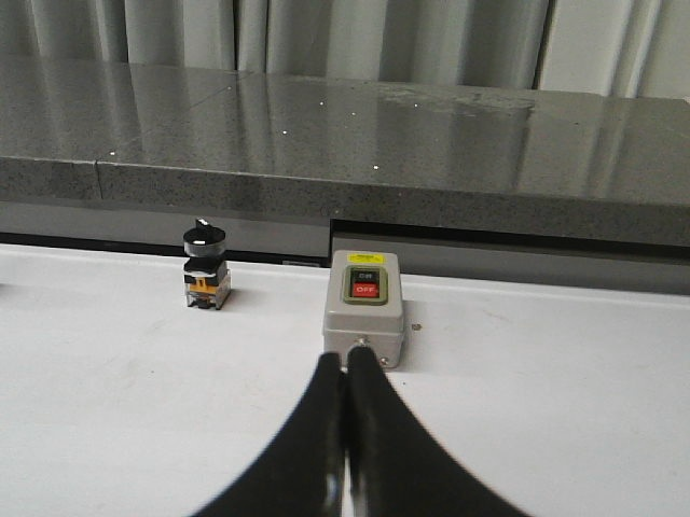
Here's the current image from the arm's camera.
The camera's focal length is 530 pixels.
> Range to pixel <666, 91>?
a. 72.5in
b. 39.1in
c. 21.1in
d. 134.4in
b
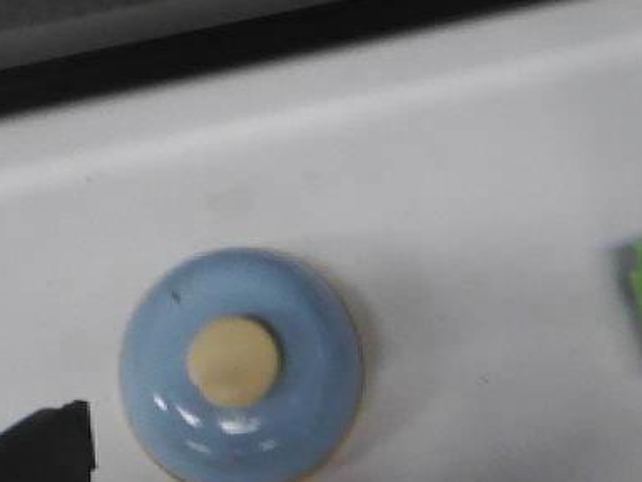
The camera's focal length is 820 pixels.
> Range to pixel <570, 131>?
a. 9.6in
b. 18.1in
a
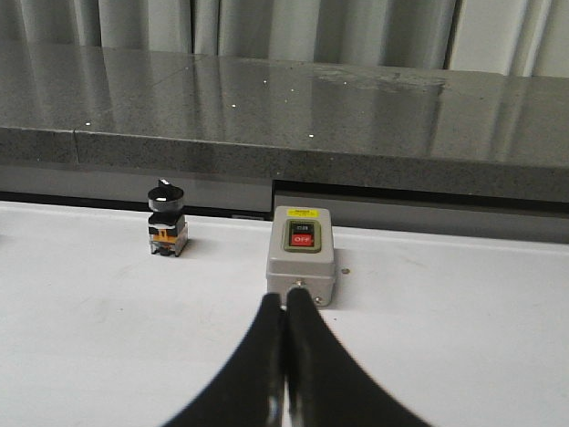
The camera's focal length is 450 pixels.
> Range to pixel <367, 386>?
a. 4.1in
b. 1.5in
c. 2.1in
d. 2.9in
d
